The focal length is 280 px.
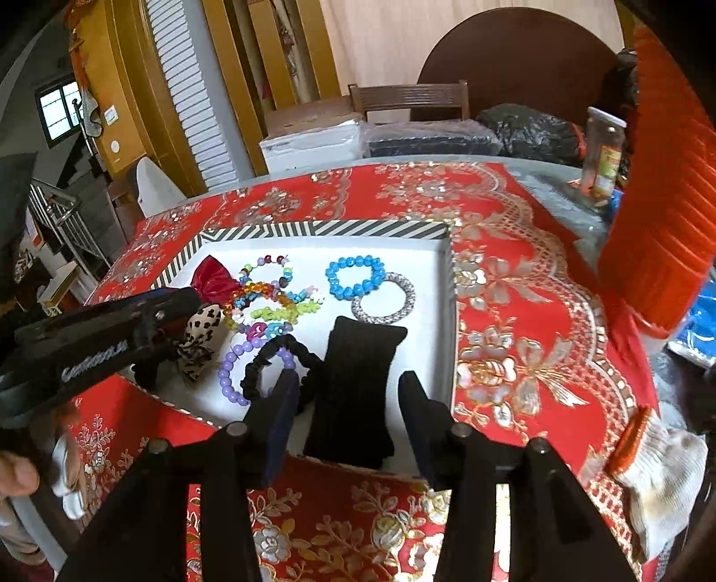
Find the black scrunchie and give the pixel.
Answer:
(273,358)

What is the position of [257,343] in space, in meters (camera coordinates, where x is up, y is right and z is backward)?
(-0.033, -0.078, -0.230)

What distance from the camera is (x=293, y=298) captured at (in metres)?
0.258

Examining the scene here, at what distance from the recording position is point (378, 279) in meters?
0.247

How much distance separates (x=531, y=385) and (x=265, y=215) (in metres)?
0.430

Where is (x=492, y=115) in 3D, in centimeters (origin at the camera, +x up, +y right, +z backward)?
(52.5, 40.4, -53.7)

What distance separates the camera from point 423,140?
52.4 cm

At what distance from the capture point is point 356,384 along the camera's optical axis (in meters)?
0.182

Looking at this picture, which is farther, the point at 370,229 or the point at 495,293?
the point at 370,229

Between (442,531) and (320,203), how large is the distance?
1.412 feet

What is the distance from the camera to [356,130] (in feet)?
1.796

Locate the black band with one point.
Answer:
(358,381)

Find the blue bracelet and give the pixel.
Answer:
[353, 276]

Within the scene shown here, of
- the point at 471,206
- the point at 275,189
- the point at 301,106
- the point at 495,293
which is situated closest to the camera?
the point at 495,293

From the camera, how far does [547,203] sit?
1.098ft

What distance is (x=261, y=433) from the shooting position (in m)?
0.078

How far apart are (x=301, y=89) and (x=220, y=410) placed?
1.156 metres

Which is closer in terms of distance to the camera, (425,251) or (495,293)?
(495,293)

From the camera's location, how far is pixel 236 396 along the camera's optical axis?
0.649ft

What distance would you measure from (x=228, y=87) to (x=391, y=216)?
0.982 m
